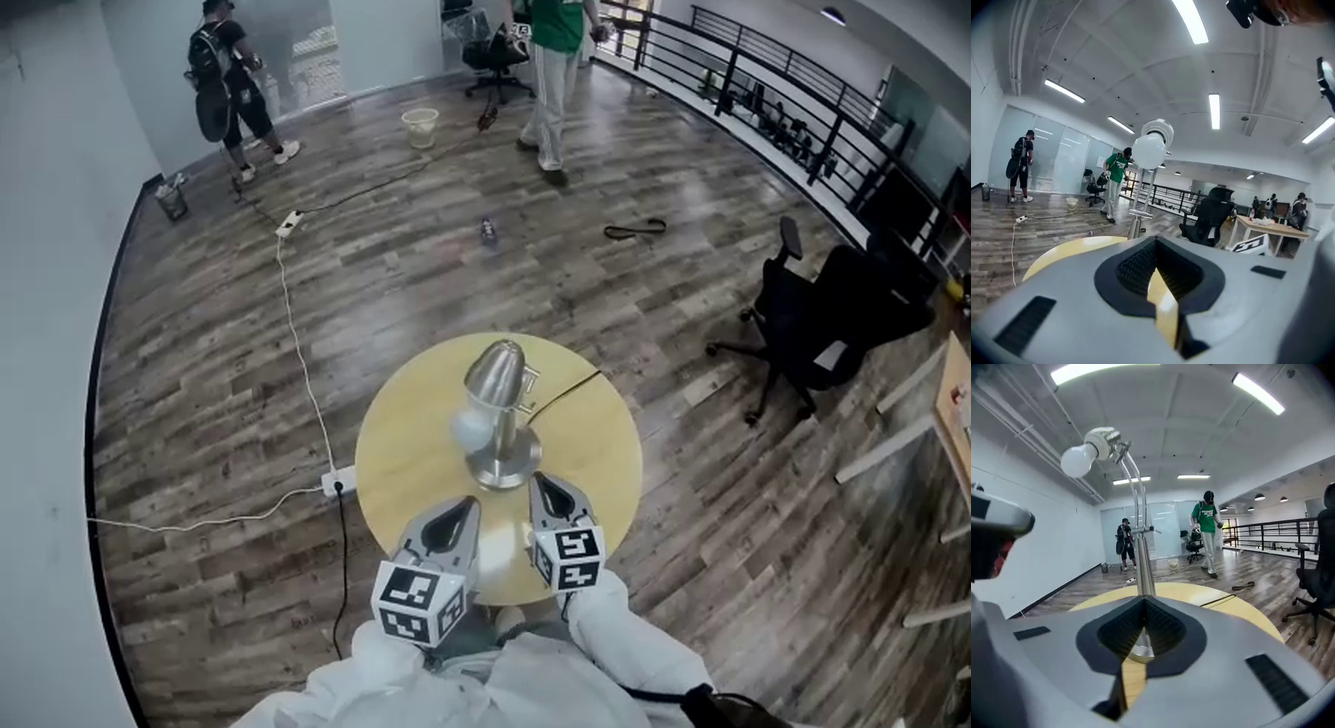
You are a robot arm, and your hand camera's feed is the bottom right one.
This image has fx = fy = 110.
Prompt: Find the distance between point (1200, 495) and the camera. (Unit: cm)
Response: Depth: 457cm.

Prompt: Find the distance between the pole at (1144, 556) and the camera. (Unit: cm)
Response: Depth: 19cm.

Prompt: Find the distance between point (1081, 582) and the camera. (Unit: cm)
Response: Depth: 247cm.

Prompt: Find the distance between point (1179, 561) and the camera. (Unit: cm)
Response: Depth: 367cm.

